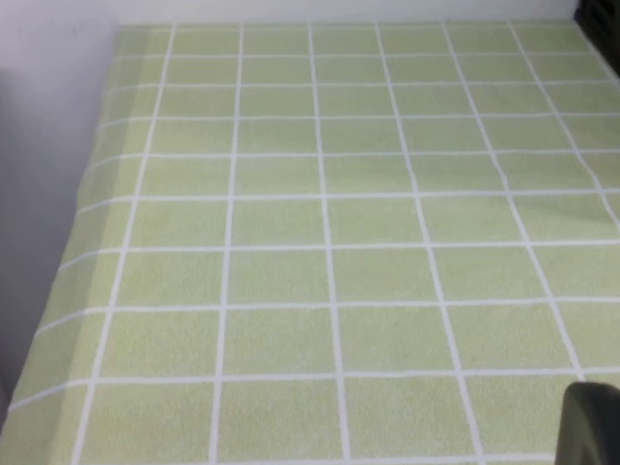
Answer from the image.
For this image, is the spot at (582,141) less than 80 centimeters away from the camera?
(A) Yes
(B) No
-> A
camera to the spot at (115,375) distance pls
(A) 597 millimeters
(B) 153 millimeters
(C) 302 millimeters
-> C
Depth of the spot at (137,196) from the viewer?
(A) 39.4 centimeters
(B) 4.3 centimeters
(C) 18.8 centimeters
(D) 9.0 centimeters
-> A
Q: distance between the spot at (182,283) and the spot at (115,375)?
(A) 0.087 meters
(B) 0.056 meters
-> B
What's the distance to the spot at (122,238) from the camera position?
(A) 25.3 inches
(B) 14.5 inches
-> B
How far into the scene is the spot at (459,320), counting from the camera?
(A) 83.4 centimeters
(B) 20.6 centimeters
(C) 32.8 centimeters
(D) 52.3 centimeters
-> C
